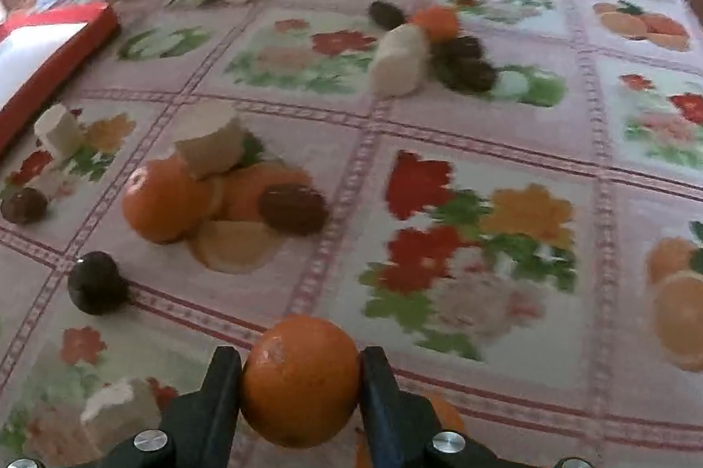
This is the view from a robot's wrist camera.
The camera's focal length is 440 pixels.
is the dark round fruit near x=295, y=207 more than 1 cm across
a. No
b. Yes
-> b
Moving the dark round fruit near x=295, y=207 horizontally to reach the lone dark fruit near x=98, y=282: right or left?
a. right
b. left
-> b
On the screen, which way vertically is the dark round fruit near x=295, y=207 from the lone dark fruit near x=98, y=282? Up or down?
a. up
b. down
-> a
